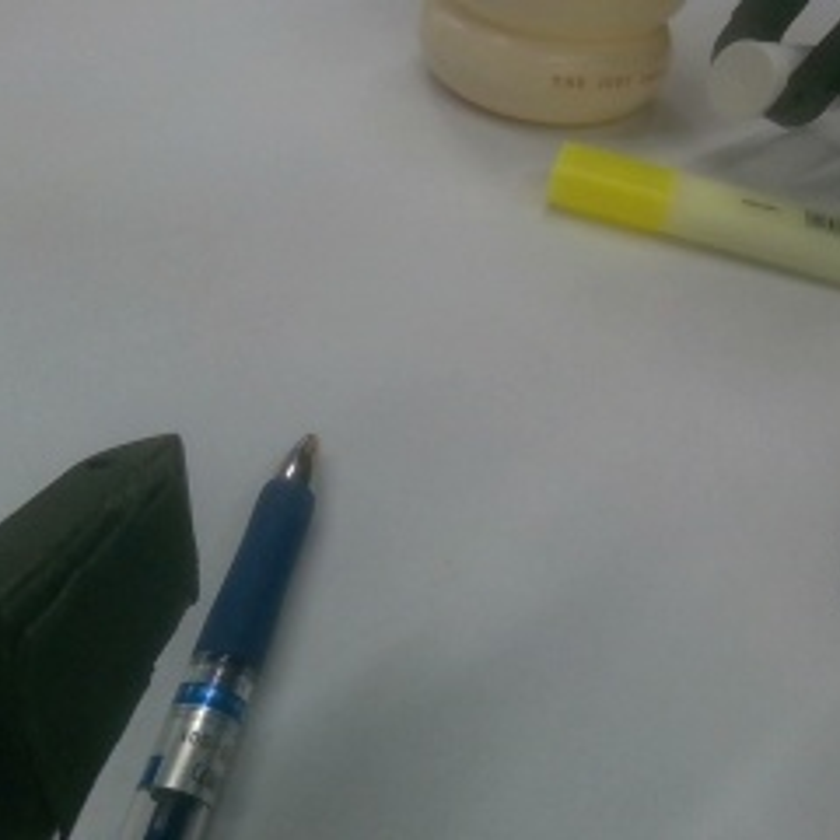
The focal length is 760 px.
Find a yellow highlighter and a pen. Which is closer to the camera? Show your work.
Yellow highlighter: at (610, 187), depth ≈ 24.4 cm
Pen: at (187, 764), depth ≈ 11.7 cm
Compare the depths: 11.7 < 24.4
Closer: pen
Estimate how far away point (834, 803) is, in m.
0.134
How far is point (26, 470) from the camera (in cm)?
16.2
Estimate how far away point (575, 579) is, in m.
0.159
